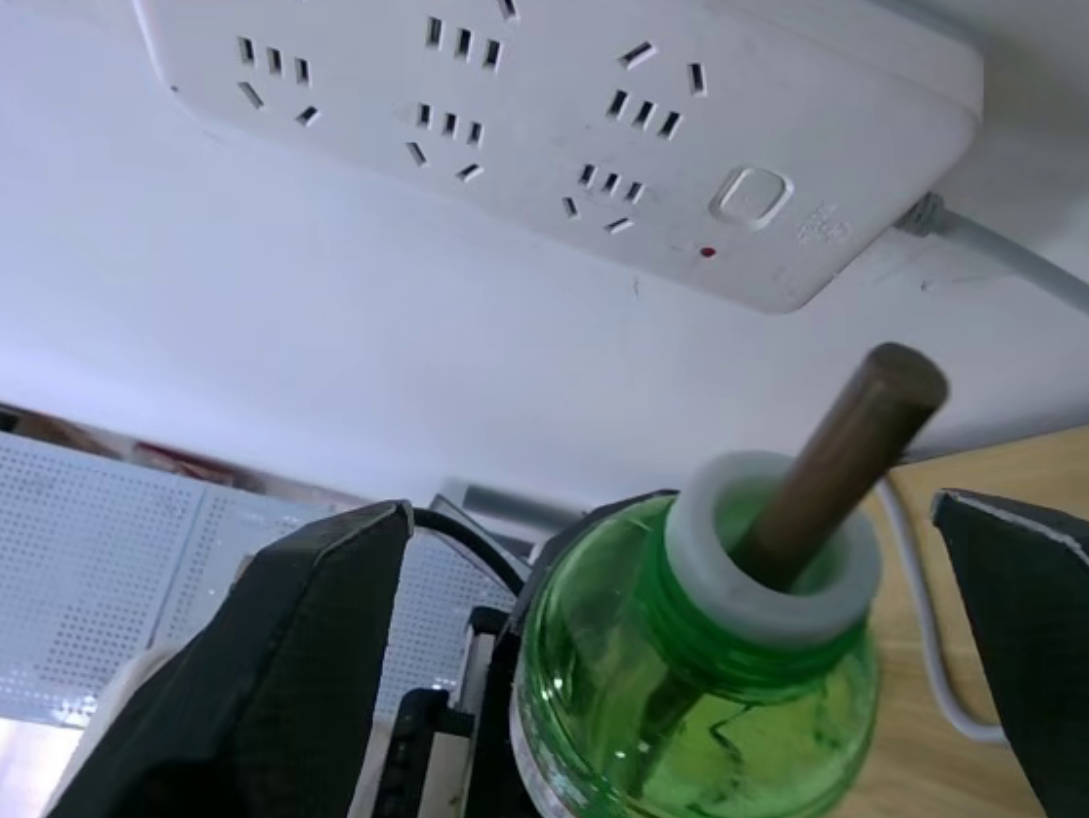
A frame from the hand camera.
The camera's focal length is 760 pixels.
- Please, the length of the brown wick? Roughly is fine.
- 3 centimetres
